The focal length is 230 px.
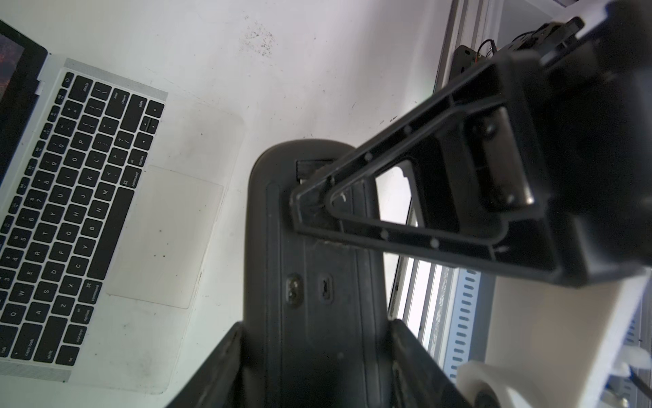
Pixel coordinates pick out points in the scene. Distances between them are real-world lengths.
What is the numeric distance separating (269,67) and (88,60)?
0.201 meters

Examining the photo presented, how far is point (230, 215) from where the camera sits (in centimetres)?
28.0

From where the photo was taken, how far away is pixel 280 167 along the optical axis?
90 mm

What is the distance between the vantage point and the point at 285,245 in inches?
3.26

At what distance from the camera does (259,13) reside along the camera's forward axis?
0.311m

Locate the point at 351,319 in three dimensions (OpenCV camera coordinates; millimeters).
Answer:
(10, 38, 80)

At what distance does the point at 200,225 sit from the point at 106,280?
4.08 inches

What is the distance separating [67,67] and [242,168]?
0.208 metres

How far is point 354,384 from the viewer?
0.076 meters

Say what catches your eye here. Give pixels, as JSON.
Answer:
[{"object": "mouse", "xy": [335, 275]}]

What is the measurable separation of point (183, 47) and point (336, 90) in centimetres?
20.1

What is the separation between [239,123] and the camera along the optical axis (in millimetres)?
290

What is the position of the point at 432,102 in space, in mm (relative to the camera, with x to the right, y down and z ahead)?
(35, -29, 72)

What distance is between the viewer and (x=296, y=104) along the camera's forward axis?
12.27 inches

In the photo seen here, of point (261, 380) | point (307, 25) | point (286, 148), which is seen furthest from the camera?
point (307, 25)

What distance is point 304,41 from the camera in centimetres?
32.3

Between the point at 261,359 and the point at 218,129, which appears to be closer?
the point at 261,359

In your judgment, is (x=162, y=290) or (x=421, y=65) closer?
(x=162, y=290)
